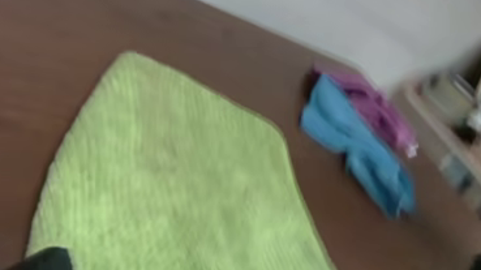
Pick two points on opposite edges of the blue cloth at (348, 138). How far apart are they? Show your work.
Physical size ~ 23.7 cm
Edge pixels: (311, 97), (411, 209)
Size in pixels = sqrt((411 - 311)**2 + (209 - 97)**2) = 150 px
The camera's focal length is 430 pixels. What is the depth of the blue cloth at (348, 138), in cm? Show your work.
Depth = focal length * physical size / size in pixels = 430 * 23.7 / 150 = 67.9 cm
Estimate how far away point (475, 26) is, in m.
1.40
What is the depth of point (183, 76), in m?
0.48
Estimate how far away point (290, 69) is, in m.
0.77
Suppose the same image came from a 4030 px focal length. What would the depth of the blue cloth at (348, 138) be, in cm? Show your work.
Depth = focal length * physical size / size in pixels = 4030 * 23.7 / 150 = 636.7 cm
